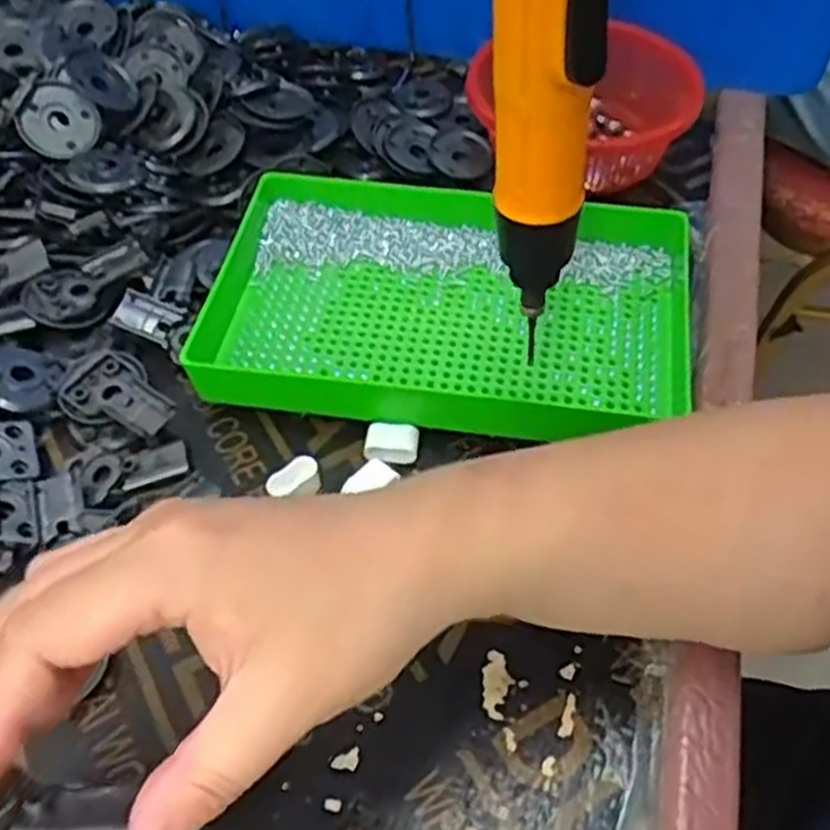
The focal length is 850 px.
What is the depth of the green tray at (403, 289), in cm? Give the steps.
Edges: (211, 289), (691, 334)
Actual size ≈ 25.9 cm
Apparent size = √((691 - 211)² + (334 - 289)²) = 482 px
Depth = focal length · actual size / apparent size = 850 · 25.9 / 482 = 45.7 cm
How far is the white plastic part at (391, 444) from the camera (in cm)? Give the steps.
Edges: (364, 444), (419, 444)
Actual size ≈ 2.7 cm
Apparent size = 419 - 364 = 55 px
Depth = focal length · actual size / apparent size = 850 · 2.7 / 55 = 41.7 cm
